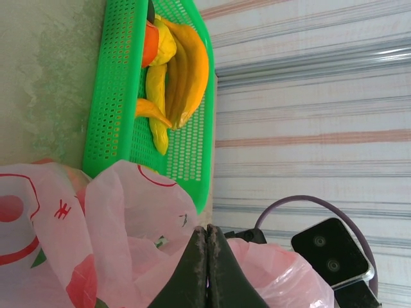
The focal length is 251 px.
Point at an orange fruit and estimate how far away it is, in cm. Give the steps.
Pixel: (150, 43)
Edges: (149, 63), (153, 25)
Size in pixels = sqrt((153 - 149)**2 + (63 - 25)**2) = 38 px
True size ~ 5.3 cm
Depth = focal length * true size / size in pixels = 251 * 5.3 / 38 = 35.0 cm
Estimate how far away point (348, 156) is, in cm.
75.2
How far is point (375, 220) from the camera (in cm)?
69.4
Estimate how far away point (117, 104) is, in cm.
29.8
